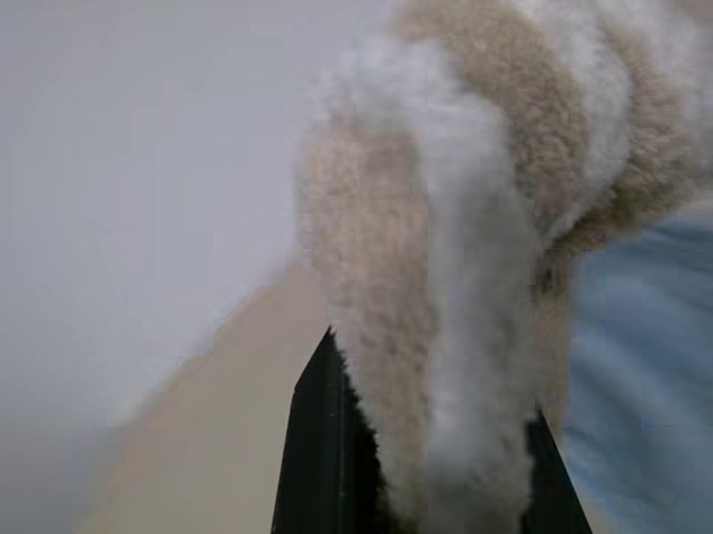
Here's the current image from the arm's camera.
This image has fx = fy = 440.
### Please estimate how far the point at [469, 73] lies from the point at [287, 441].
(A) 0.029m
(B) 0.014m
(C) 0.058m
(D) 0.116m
C

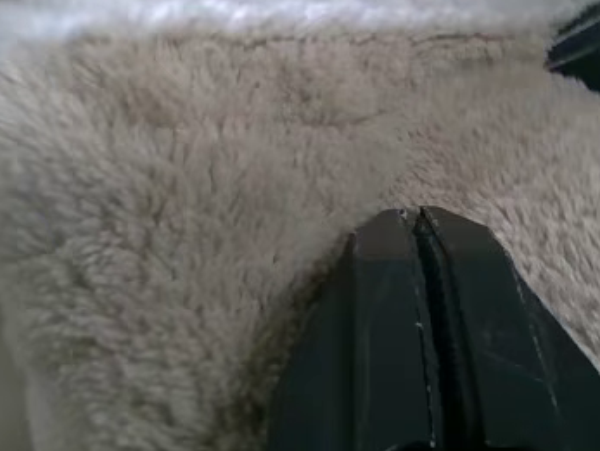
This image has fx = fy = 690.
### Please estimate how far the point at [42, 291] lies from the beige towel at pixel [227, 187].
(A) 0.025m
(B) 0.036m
A

